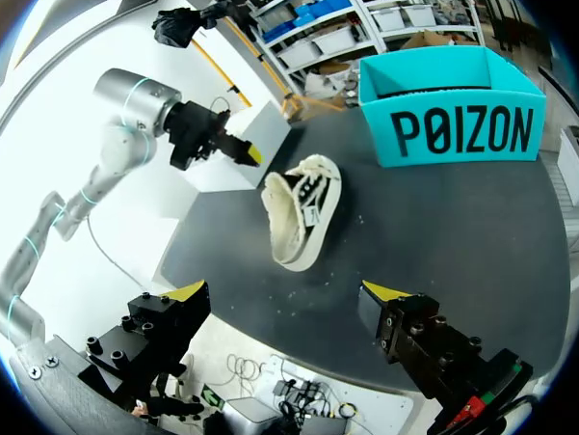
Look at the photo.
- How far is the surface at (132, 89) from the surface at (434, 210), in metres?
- 0.551 metres
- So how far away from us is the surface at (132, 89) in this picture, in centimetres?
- 21.2 centimetres
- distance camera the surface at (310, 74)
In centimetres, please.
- 211.0 centimetres
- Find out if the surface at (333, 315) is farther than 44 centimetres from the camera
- No
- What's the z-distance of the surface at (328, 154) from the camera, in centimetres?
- 50.8 centimetres
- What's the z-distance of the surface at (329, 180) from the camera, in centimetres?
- 39.9 centimetres
